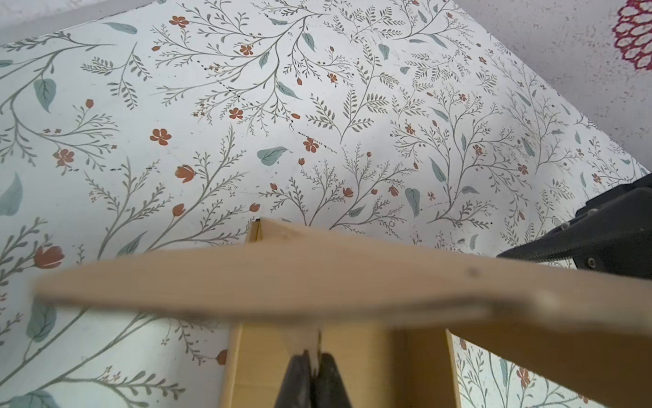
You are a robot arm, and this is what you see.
### Which one's nearer, point x=172, y=54 or point x=73, y=127?
Point x=73, y=127.

### Which one's nearer, point x=193, y=240 or point x=569, y=201?
Point x=193, y=240.

### Which one's nearer, point x=118, y=387 or point x=453, y=64?
Point x=118, y=387.

### Looking at this photo, what's the depth of point x=393, y=151, in inches?
13.7 in.

